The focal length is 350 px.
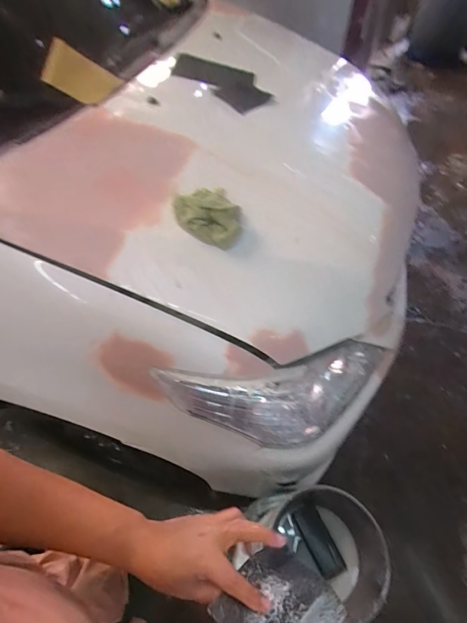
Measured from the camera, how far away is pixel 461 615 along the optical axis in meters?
1.18

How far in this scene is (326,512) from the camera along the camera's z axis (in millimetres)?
819

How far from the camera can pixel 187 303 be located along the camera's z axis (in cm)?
62.6

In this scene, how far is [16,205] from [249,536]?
1.964 feet

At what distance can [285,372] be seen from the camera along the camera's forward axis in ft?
2.11

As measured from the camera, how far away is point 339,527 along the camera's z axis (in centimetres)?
79.7

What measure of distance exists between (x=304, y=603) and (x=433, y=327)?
1824 millimetres

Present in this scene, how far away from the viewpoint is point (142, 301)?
0.58 meters

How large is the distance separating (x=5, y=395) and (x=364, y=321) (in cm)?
81.6

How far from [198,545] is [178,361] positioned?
0.28 metres

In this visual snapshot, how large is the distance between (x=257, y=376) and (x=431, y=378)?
1450mm

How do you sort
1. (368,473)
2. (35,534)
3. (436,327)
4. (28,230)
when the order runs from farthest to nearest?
(436,327) > (368,473) > (28,230) > (35,534)

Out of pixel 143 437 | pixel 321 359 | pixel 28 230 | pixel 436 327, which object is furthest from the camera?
pixel 436 327

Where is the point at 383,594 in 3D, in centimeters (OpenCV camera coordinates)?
(27.2, 51.4, 63.1)

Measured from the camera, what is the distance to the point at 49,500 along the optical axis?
1.295 ft

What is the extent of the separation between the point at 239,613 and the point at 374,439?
1.35 meters

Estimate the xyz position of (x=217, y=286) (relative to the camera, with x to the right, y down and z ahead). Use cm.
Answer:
(-2.9, -4.5, 62.8)

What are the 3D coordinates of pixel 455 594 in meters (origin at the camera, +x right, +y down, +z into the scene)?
(0.785, 0.999, 1.228)

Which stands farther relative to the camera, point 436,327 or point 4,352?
point 436,327

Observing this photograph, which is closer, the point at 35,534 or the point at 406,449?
the point at 35,534

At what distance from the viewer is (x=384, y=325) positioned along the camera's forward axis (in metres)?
0.82

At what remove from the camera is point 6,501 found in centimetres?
37.0

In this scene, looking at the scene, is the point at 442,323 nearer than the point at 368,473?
No
